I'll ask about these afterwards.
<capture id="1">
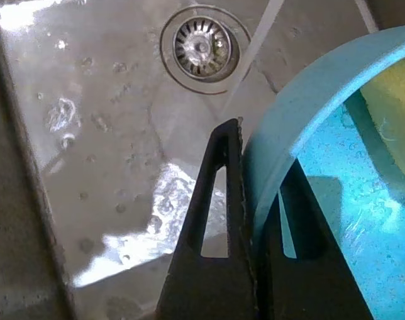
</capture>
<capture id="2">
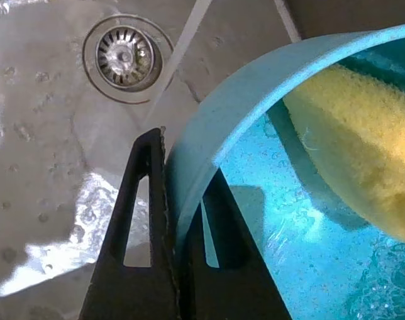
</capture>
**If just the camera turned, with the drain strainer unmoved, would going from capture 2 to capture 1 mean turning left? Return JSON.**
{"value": "yes"}

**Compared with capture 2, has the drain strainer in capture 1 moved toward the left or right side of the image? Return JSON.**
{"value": "right"}

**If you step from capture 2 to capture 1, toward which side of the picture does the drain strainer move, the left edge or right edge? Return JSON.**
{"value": "right edge"}

